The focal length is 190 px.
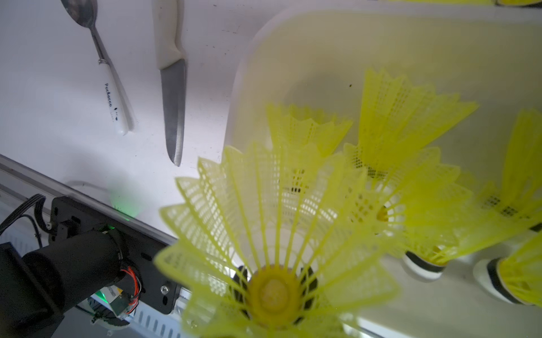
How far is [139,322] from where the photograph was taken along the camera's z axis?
0.24 metres

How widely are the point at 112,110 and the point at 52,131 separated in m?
0.12

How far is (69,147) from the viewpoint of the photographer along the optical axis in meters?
0.24

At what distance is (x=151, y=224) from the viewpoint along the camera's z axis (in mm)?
224

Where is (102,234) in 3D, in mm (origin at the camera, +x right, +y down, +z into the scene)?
(-185, 68, 209)

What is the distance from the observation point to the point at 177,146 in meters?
0.20

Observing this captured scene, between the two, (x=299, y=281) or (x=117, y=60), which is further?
(x=117, y=60)

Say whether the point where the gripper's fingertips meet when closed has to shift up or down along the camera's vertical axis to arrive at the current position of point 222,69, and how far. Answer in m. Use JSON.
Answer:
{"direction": "up", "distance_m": 0.140}

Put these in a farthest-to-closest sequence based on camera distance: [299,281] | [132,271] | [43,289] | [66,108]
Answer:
1. [66,108]
2. [132,271]
3. [43,289]
4. [299,281]

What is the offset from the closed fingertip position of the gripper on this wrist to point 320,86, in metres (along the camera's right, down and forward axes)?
(0.042, -0.114, 0.063)

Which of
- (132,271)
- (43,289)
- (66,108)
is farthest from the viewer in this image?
(66,108)

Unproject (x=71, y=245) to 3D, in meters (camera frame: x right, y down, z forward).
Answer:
(-0.193, 0.070, 0.185)

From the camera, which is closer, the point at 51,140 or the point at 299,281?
the point at 299,281

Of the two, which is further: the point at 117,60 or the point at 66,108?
the point at 66,108

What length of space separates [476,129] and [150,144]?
0.30 metres

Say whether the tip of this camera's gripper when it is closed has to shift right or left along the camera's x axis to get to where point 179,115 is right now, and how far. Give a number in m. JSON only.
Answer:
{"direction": "left", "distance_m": 0.095}

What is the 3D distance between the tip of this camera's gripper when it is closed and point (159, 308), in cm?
20.2

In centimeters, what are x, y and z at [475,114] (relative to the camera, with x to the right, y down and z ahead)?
(15.4, -3.7, 14.1)

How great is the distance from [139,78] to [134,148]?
0.239 feet

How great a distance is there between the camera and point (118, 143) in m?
0.22

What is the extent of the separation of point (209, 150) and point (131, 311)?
0.703 ft

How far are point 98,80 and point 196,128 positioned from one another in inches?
5.42

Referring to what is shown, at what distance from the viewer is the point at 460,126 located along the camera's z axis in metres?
0.14

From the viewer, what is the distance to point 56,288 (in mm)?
166

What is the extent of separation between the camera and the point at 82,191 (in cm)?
24.5

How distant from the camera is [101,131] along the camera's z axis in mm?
227

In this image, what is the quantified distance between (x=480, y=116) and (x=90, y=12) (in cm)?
38.2
